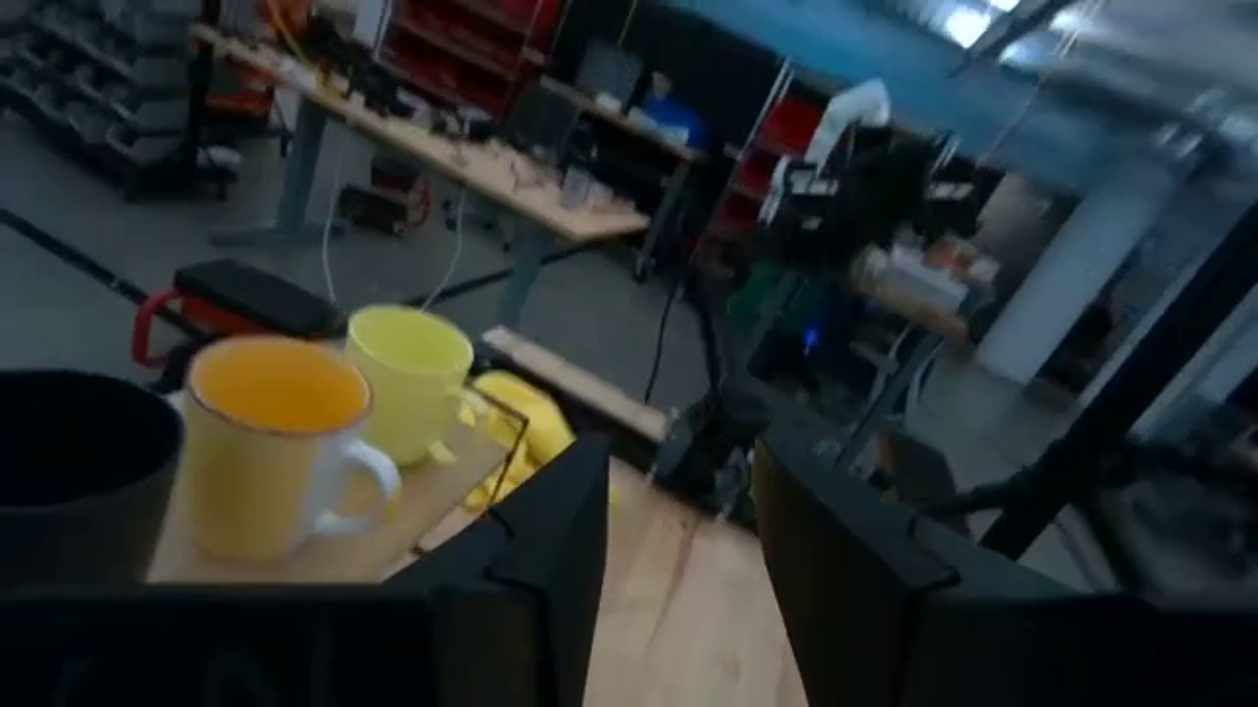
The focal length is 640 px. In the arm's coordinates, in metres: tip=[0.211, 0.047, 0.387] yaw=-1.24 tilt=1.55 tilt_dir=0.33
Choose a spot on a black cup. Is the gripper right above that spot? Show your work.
Black cup: pixel (89, 429)
Where the gripper would land: below the image
Offset right in the image ≈ -0.170 m
Offset up in the image ≈ 0.110 m
Image right, in the arm's axes = (cos(yaw), sin(yaw)) = (cos(-1.24), sin(-1.24)) = (0.325, -0.946)
Image up, in the arm's axes = (-sin(yaw), cos(yaw)) = (0.946, 0.325)
Move = offset right × image right + offset up × image up = -0.170 × (0.325, -0.946) + 0.110 × (0.946, 0.325) = (0.049, 0.197) m
Goal = tip + move = (0.211, 0.047) + (0.049, 0.197) = (0.260, 0.244) m
Length of the move = √(0.049² + 0.197²) = 0.203 m
Lined up (within 0.02 m)? 0.203 ≥ 0.02, so no
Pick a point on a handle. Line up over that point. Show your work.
Handle: pixel (335, 523)
Where the gripper would land: below the image
Offset right in the image ≈ -0.095 m
Offset up in the image ≈ 0.193 m
Image right, in the arm's axes = (cos(yaw), sin(yaw)) = (cos(-1.24), sin(-1.24)) = (0.325, -0.946)
Image up, in the arm's axes = (-sin(yaw), cos(yaw)) = (0.946, 0.325)
Move = offset right × image right + offset up × image up = -0.095 × (0.325, -0.946) + 0.193 × (0.946, 0.325) = (0.152, 0.153) m
Goal = tip + move = (0.211, 0.047) + (0.152, 0.153) = (0.363, 0.200) m
Length of the move = √(0.152² + 0.153²) = 0.216 m
Already lined up (within 0.02 m)? 0.216 ≥ 0.02, so no
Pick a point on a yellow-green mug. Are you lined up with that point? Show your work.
Yellow-green mug: pixel (407, 346)
Where the gripper would land: below the image
Offset right in the image ≈ -0.117 m
Offset up in the image ≈ 0.331 m
Image right, in the arm's axes = (cos(yaw), sin(yaw)) = (cos(-1.24), sin(-1.24)) = (0.325, -0.946)
Image up, in the arm's axes = (-sin(yaw), cos(yaw)) = (0.946, 0.325)
Move = offset right × image right + offset up × image up = -0.117 × (0.325, -0.946) + 0.331 × (0.946, 0.325) = (0.275, 0.218) m
Goal = tip + move = (0.211, 0.047) + (0.275, 0.218) = (0.486, 0.265) m
Length of the move = √(0.275² + 0.218²) = 0.351 m
Lined up (within 0.02 m)? 0.351 ≥ 0.02, so no
